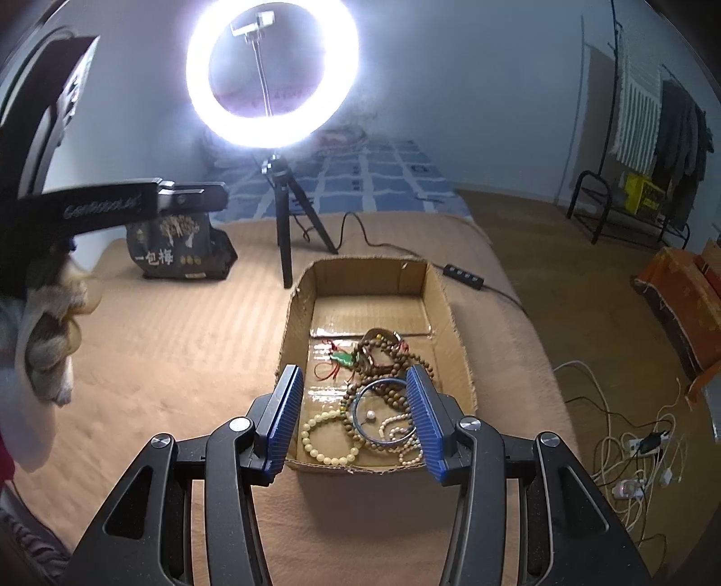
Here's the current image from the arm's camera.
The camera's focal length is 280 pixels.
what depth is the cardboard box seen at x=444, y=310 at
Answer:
The depth is 30.4cm.
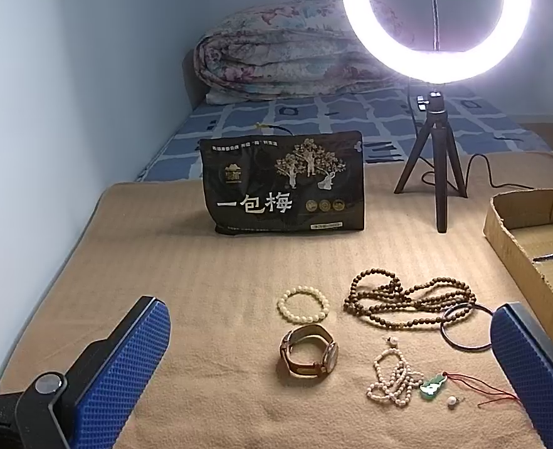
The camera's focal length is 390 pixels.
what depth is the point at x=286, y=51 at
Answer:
The depth is 117.5cm.
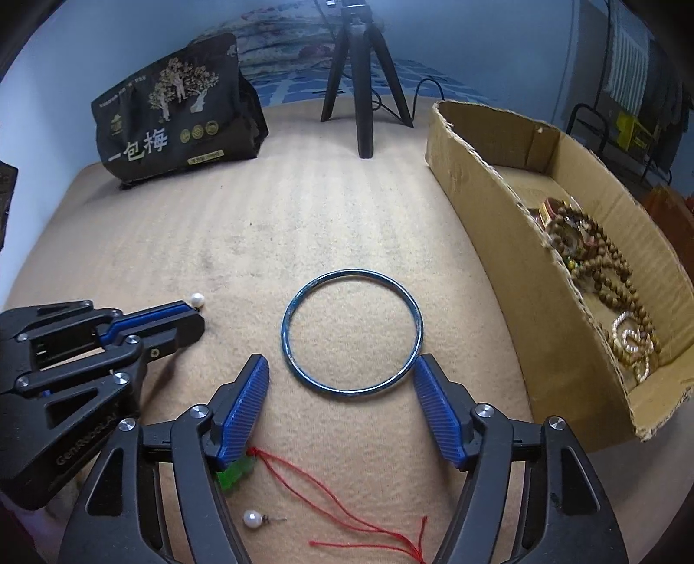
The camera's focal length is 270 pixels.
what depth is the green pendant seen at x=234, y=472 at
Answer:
The depth is 8.9cm.
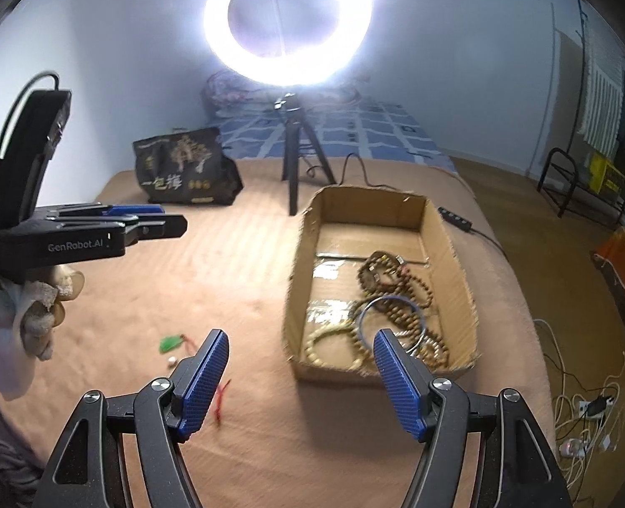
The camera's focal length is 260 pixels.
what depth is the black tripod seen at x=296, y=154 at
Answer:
The depth is 40.1cm.
